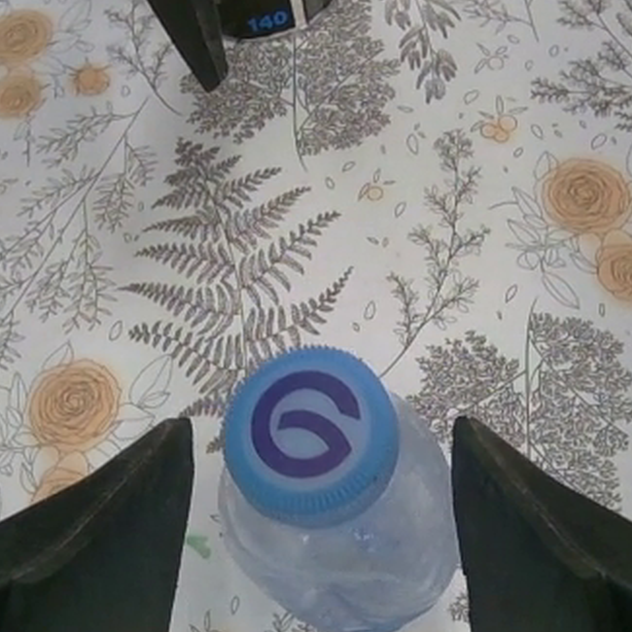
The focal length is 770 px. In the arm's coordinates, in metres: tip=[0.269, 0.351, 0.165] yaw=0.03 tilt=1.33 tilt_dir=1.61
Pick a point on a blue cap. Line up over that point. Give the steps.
Blue cap: pixel (312, 436)
Where the gripper would land: (324, 453)
Offset right in the picture: about -0.002 m
Offset up in the picture: about 0.004 m
Picture right, in the arm's axes = (cos(yaw), sin(yaw)) = (cos(0.03), sin(0.03)) = (1.000, 0.030)
Picture up, in the arm's axes = (-sin(yaw), cos(yaw)) = (-0.030, 1.000)
Move = offset right * picture right + offset up * picture up = -0.002 * (1.000, 0.030) + 0.004 * (-0.030, 1.000) = (-0.002, 0.004) m
Target = tip + move = (0.269, 0.351) + (-0.002, 0.004) = (0.267, 0.355) m
Length of the move = sqrt((-0.002)^2 + 0.004^2) = 0.004 m
Lined up before moving (within 0.02 m)? 0.004 < 0.02, so yes
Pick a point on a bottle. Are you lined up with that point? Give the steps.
Bottle: pixel (337, 487)
Where the gripper would land: (324, 453)
Offset right in the picture: about 0.003 m
Offset up in the picture: about -0.007 m
Picture right, in the arm's axes = (cos(yaw), sin(yaw)) = (cos(0.03), sin(0.03)) = (1.000, 0.030)
Picture up, in the arm's axes = (-sin(yaw), cos(yaw)) = (-0.030, 1.000)
Move = offset right * picture right + offset up * picture up = 0.003 * (1.000, 0.030) + (-0.007) * (-0.030, 1.000) = (0.003, -0.007) m
Target = tip + move = (0.269, 0.351) + (0.003, -0.007) = (0.272, 0.344) m
Length of the move = sqrt(0.003^2 + (-0.007)^2) = 0.008 m
Lined up (within 0.02 m)? 0.008 < 0.02, so yes
